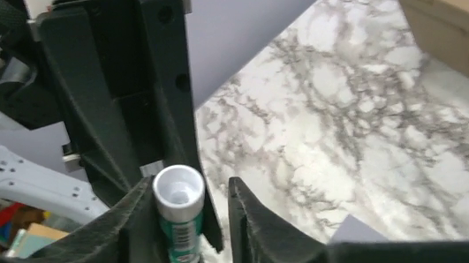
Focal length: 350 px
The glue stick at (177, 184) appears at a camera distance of 134 millimetres.
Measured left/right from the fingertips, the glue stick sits 6 millimetres left.
